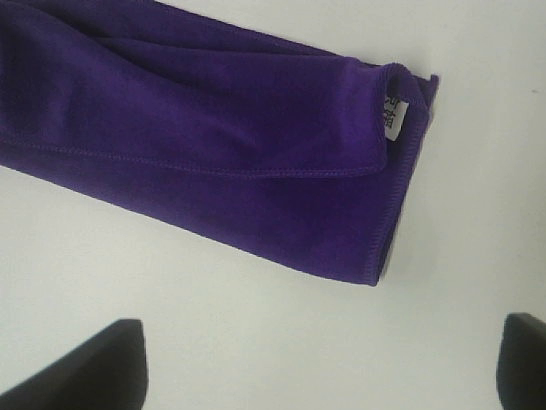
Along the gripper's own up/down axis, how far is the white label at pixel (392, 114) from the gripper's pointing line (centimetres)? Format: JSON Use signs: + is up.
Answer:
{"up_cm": 2.8}
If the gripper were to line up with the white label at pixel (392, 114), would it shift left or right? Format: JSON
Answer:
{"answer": "right"}
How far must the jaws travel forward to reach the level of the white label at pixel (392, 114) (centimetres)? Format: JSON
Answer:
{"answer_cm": 18.9}
